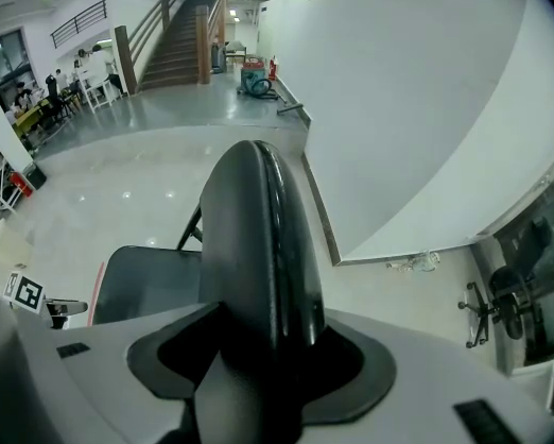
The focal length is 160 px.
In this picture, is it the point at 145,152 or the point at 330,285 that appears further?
the point at 145,152

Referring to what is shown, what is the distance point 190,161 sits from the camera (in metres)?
1.22

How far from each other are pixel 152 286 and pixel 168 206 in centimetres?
77.8

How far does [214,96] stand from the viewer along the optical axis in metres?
1.61

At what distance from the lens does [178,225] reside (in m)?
0.89

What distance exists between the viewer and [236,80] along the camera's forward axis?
88.56 inches

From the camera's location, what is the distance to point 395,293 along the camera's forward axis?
889 millimetres

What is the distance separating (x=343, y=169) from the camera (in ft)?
2.81

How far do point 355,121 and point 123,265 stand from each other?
1132mm

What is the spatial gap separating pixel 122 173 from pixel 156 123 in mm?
555

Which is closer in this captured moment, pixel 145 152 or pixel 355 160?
pixel 355 160

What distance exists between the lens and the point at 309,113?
1.25 metres

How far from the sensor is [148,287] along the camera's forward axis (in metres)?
0.34

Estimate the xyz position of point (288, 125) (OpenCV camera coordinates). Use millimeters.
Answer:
(110, -827, 1284)

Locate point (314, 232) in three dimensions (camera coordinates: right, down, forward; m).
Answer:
(0.245, 0.065, 1.040)

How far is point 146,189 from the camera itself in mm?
993

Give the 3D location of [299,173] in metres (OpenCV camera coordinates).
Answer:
(0.198, -0.411, 1.352)

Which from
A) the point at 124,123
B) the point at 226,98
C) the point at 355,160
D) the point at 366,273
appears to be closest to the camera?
the point at 355,160

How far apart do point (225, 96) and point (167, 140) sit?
103.9 centimetres

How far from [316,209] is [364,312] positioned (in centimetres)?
72.6

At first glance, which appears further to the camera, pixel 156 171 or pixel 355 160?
pixel 156 171

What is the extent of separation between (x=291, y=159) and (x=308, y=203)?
52.6 centimetres

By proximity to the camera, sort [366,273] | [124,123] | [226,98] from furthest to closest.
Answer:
[226,98]
[124,123]
[366,273]
